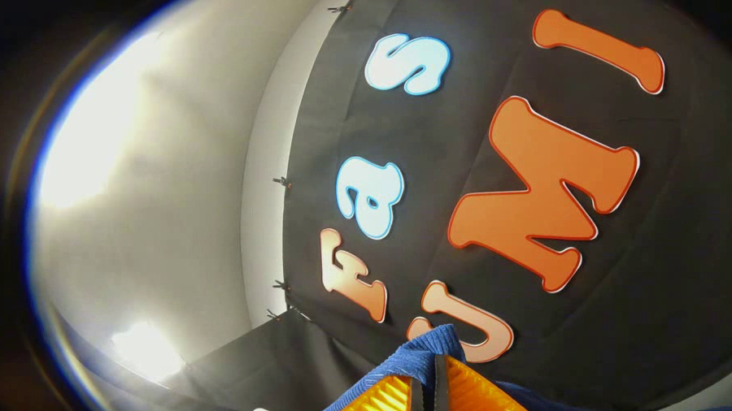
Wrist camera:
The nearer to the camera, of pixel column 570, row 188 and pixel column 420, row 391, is pixel column 420, row 391.
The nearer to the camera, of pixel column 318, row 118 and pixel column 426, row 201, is pixel column 426, row 201.
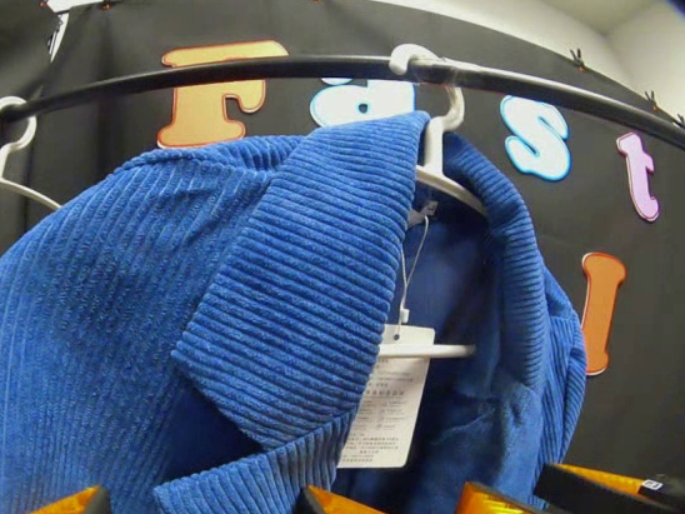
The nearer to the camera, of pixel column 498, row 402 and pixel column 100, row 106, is pixel column 498, row 402.
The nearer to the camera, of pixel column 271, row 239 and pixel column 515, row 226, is pixel column 271, row 239.
